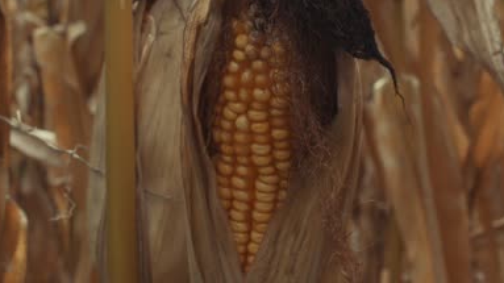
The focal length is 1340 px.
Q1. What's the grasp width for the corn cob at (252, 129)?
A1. ~4.2 cm

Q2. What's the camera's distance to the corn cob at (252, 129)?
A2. ~70.6 cm

